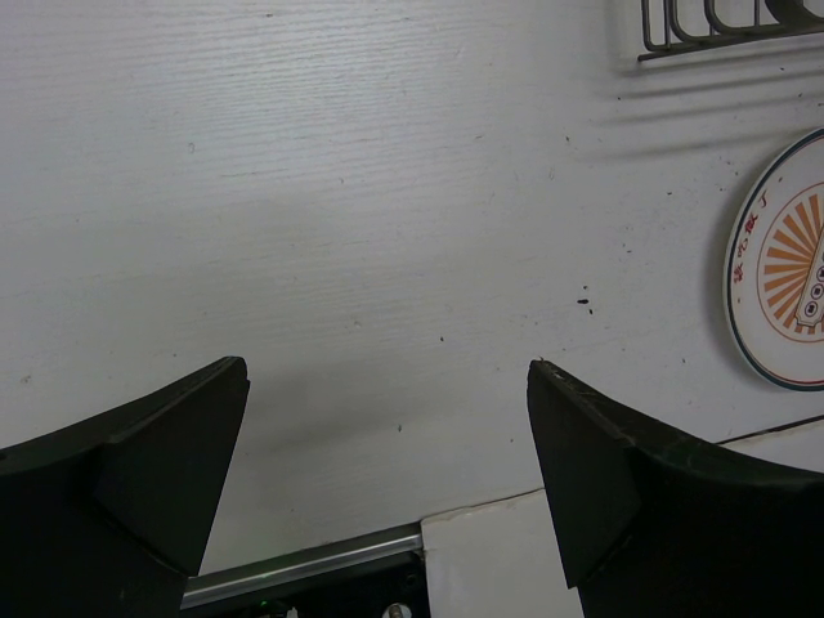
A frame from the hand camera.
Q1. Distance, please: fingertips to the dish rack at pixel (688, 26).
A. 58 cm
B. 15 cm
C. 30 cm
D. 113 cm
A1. C.

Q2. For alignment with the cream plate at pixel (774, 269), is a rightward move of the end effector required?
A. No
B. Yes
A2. B.

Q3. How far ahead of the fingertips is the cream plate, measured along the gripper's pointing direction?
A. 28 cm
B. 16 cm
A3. B.

